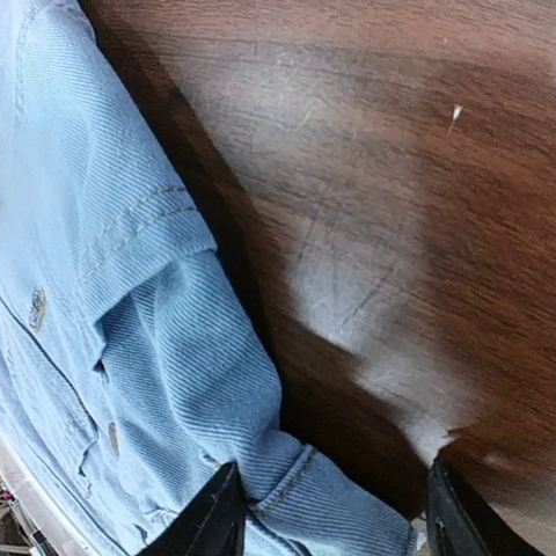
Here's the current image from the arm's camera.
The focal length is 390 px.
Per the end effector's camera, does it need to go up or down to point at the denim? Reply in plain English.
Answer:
Aiming the end effector at the denim requires, in the camera image, a move up.
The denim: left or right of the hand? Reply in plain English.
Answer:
Relative to the gripper, the denim is on the left.
